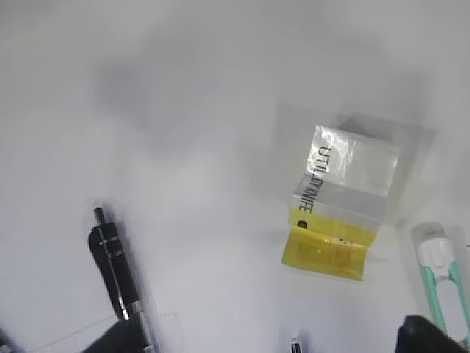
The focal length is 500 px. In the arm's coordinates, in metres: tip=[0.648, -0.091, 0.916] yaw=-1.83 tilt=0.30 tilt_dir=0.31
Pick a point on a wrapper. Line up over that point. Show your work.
Wrapper: pixel (339, 209)
Going straight down, the gripper lands at: (302, 237)
Offset right in the picture ≈ 0.016 m
Offset up in the picture ≈ 0.017 m
Picture right, in the arm's axes = (cos(yaw), sin(yaw)) = (cos(-1.83), sin(-1.83)) = (-0.256, -0.967)
Picture up, in the arm's axes = (-sin(yaw), cos(yaw)) = (0.967, -0.256)
Move = offset right × picture right + offset up × picture up = 0.016 × (-0.256, -0.967) + 0.017 × (0.967, -0.256) = (0.012, -0.020) m
Target = tip + move = (0.648, -0.091) + (0.012, -0.020) = (0.660, -0.111) m
Length of the move = √(0.012² + (-0.020)²) = 0.023 m
Lined up before the move (within 0.02 m)? 0.023 ≥ 0.02, so no
